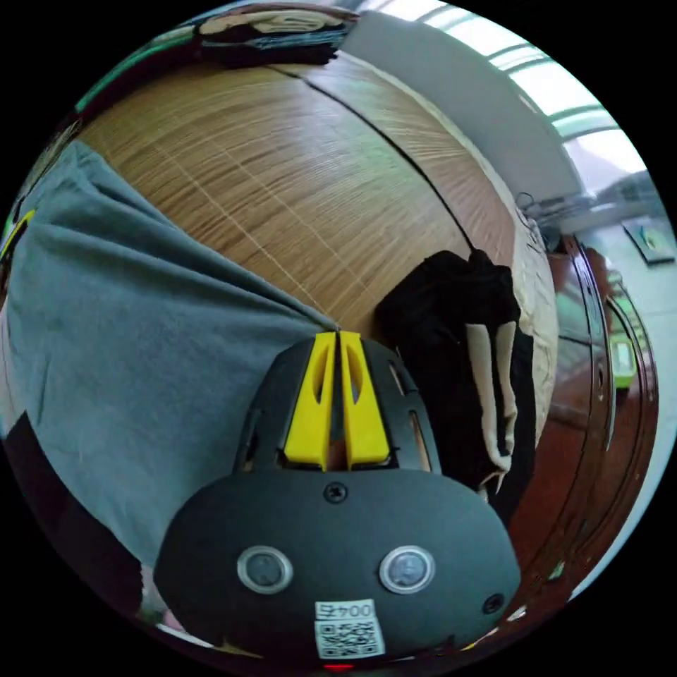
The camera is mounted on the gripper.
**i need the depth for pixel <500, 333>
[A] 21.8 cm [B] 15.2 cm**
A

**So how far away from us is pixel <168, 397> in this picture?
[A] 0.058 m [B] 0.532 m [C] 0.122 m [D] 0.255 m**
C

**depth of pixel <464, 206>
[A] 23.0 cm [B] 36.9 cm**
B

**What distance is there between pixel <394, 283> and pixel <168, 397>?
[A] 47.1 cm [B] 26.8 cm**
B

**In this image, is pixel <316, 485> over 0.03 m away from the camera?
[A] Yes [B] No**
A

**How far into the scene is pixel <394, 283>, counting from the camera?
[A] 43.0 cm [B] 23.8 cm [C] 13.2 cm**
B

